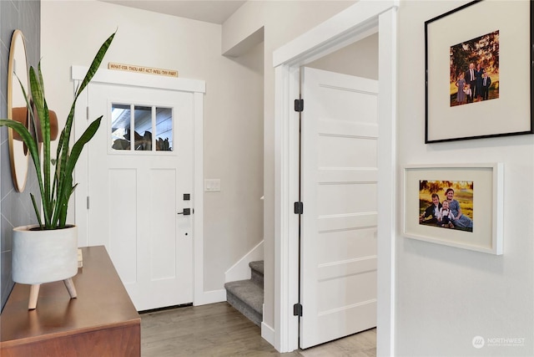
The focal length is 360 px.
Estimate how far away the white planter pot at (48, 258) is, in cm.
113.4
